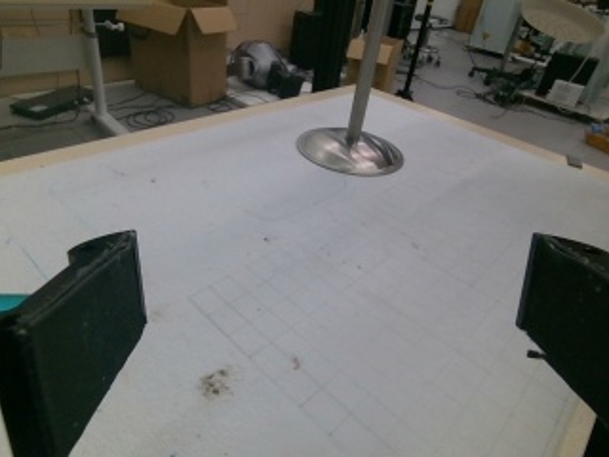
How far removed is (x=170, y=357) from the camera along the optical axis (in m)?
0.27

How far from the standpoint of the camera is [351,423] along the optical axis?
25.0cm

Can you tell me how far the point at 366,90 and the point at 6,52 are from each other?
1.75 meters

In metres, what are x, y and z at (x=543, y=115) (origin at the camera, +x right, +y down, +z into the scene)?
(1.761, -0.838, 3.100)

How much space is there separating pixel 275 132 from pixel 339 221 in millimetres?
232

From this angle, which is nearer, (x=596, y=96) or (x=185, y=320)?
(x=185, y=320)

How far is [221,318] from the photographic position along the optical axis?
303 millimetres

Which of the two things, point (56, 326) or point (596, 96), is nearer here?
point (56, 326)

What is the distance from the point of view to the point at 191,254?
0.36 m

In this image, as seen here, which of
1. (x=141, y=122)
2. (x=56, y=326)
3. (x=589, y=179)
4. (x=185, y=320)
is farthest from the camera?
(x=141, y=122)

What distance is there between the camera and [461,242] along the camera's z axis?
0.43 meters

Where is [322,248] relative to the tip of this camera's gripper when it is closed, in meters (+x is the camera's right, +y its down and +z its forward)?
(0.011, 0.011, 0.276)

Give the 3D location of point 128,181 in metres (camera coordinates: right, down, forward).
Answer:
(-0.191, -0.051, 0.440)

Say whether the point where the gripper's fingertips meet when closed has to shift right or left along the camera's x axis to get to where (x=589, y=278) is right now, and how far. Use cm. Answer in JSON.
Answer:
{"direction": "right", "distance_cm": 4.7}

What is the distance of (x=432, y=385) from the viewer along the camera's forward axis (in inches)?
11.09

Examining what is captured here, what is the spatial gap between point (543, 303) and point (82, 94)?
2.43 metres

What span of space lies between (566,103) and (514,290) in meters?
3.36

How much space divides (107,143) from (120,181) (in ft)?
0.32

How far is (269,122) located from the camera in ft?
2.06

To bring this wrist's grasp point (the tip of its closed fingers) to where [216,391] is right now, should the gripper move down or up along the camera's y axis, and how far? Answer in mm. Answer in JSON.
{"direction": "down", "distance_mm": 94}

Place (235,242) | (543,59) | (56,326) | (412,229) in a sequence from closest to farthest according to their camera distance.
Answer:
1. (56,326)
2. (235,242)
3. (412,229)
4. (543,59)

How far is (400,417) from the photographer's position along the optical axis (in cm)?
25.8

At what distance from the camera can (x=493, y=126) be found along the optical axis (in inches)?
107.59

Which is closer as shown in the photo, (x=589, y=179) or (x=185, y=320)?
(x=185, y=320)

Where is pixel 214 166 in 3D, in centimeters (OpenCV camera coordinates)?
(-10.9, -7.4, 49.2)

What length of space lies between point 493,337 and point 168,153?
0.40 meters

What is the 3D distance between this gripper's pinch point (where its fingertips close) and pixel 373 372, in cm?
19.7
